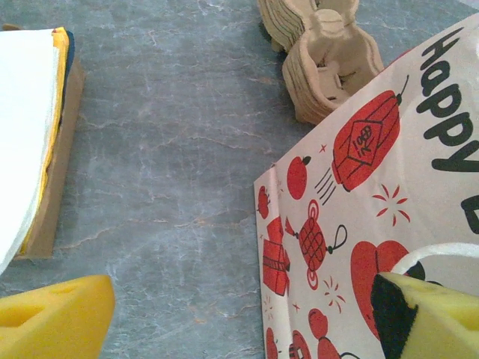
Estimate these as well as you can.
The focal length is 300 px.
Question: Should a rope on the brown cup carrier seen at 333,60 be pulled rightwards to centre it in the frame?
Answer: no

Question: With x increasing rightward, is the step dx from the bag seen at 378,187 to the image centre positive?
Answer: no

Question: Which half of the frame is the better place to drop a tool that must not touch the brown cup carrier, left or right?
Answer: left

